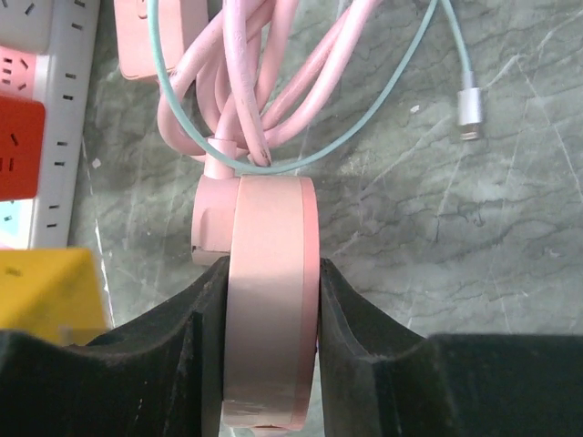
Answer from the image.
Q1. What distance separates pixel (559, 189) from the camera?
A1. 0.169 meters

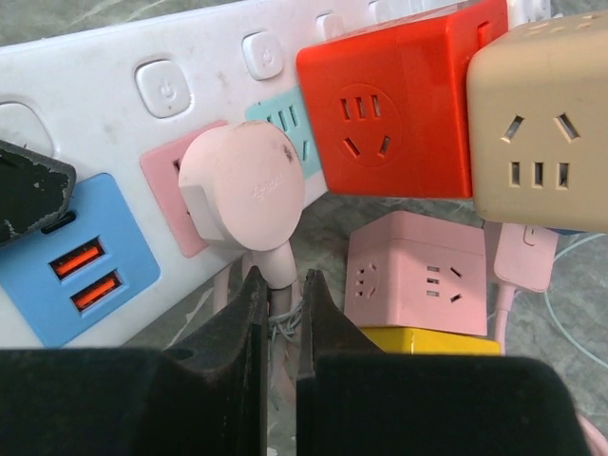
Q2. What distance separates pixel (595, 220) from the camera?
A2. 0.113 meters

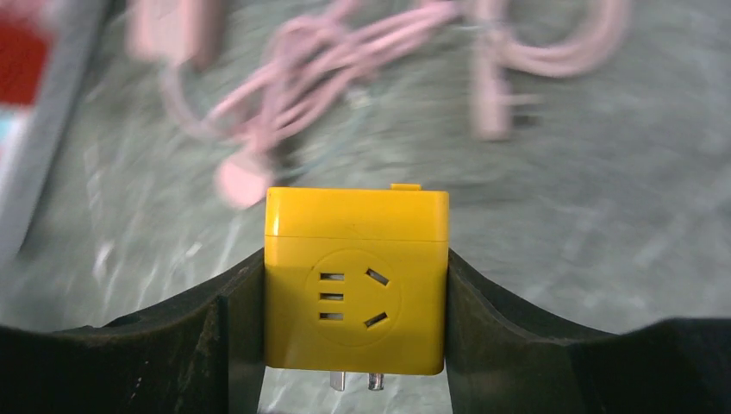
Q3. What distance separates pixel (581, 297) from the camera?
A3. 0.258 meters

